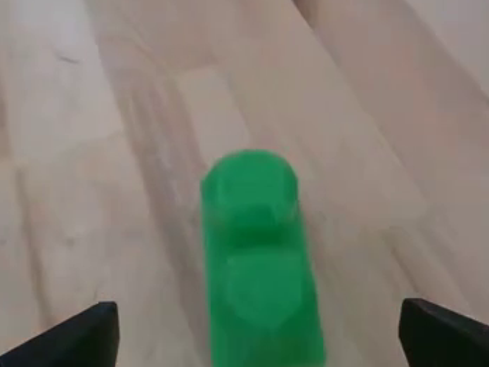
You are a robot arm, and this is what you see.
> Is the brick located at (256, 279) less than 0.68 cm from the gripper's fingertips?
(A) No (B) Yes
A
